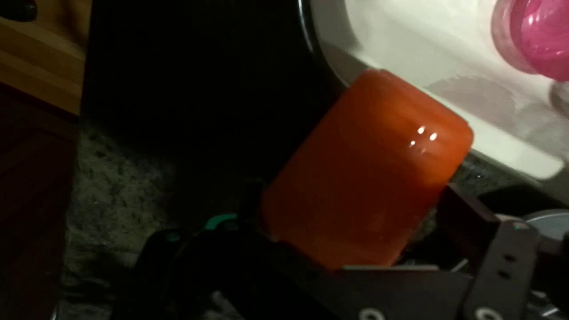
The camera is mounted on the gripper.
How far from the dark speckled counter at (116, 191) is the orange cup at (364, 164)? 18.2 cm
Can you estimate how far the point at (525, 98) is from the point at (492, 130)? 19.8 cm
The orange cup at (364, 164) is how far from the camera? 13.7 cm
What's the range from the camera to the point at (416, 264)? 22.2 cm
